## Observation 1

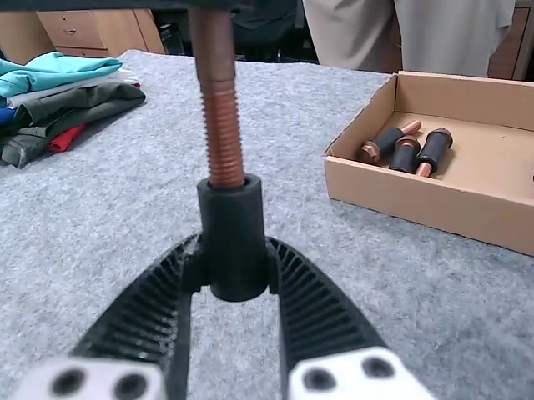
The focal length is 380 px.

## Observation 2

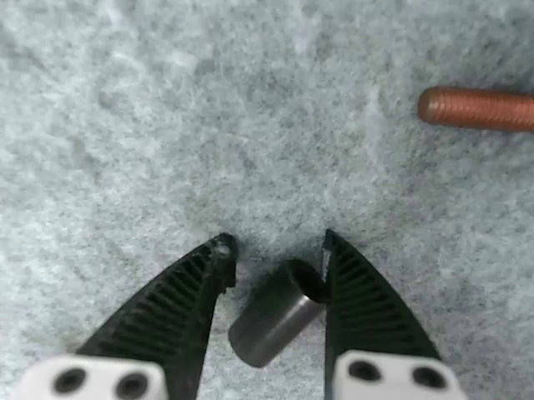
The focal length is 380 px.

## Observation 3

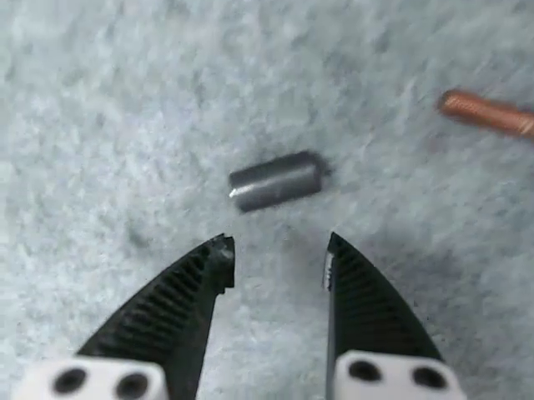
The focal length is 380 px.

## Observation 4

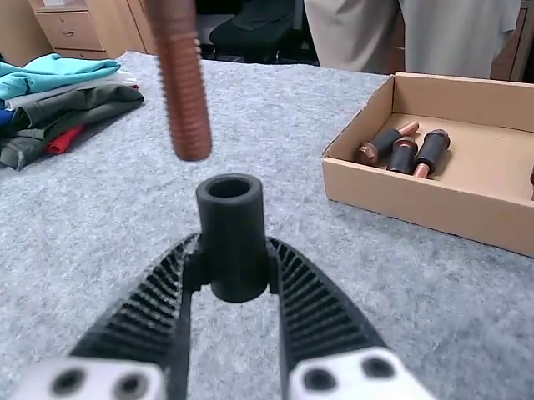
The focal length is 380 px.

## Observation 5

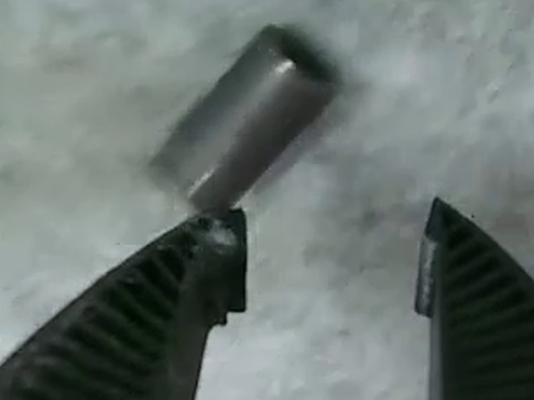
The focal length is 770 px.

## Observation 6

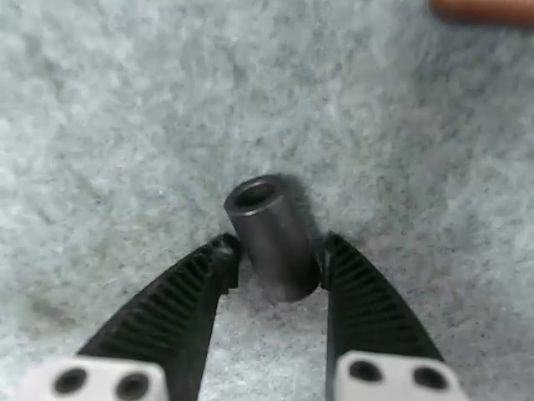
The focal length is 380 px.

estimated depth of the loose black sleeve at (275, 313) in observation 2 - 119 mm
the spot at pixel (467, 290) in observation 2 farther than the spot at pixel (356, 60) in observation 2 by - 35 mm
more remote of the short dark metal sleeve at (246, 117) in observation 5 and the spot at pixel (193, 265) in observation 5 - The short dark metal sleeve at (246, 117) in observation 5
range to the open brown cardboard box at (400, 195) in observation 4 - 254 mm
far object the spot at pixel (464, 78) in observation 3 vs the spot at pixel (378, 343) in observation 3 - The spot at pixel (464, 78) in observation 3
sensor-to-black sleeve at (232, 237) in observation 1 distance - 115 mm
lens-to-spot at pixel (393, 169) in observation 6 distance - 108 mm
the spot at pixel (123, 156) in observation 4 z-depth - 408 mm
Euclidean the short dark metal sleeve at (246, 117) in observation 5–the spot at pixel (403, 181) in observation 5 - 37 mm
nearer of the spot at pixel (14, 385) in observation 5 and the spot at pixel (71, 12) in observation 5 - The spot at pixel (14, 385) in observation 5
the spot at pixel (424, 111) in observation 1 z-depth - 360 mm
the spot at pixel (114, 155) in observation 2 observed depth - 112 mm
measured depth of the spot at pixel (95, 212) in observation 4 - 342 mm
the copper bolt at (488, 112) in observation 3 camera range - 138 mm
